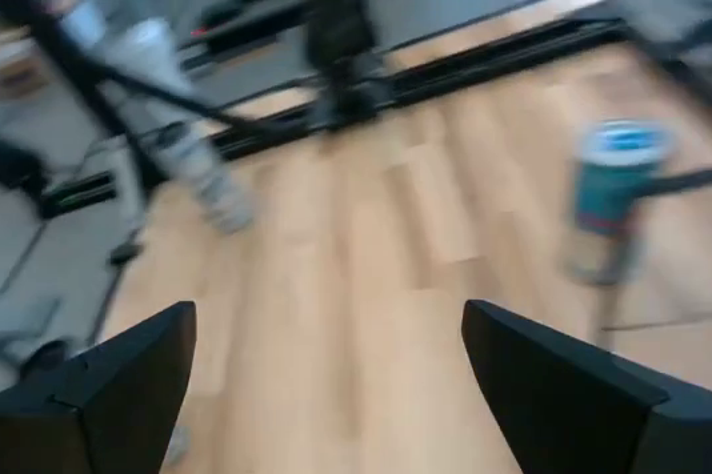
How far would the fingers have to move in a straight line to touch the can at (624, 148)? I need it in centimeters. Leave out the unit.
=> 28.3
